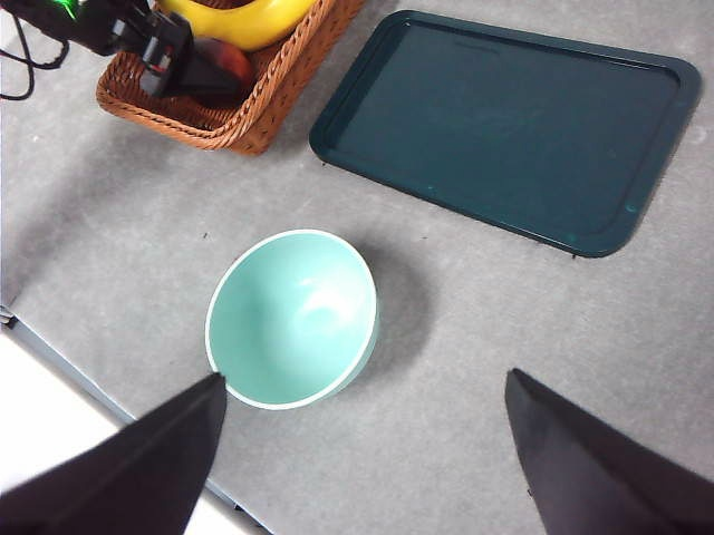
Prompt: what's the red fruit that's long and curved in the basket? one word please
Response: yellow

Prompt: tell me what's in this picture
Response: a grey surface with a pale teal bowl, a dark flat tray and a wicker basket holding fruit, plus another gripper reaching over the basket and dark gripper fingers at the bottom.

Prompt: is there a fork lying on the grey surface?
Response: no, no fork there

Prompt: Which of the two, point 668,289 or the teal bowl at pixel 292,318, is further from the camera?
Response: the teal bowl at pixel 292,318

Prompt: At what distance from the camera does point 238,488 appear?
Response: roughly 13.7 inches

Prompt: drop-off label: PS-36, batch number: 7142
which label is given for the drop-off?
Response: the drop-off label is PS-36.

